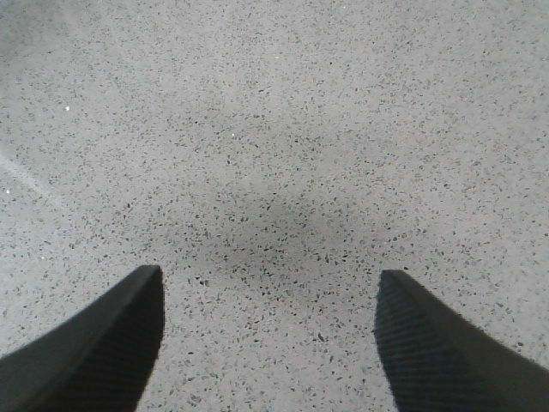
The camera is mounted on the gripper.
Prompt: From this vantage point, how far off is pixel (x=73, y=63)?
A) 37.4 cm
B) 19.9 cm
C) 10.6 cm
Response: A

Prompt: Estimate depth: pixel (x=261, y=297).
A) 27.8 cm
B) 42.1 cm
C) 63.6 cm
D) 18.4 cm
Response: A

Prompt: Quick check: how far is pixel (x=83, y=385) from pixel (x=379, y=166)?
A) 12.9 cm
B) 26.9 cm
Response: B

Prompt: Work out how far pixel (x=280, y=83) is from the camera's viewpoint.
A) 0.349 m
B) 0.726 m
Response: A

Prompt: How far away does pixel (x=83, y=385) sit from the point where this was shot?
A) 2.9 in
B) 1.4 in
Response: A

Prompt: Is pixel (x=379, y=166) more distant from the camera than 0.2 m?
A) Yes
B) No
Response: A

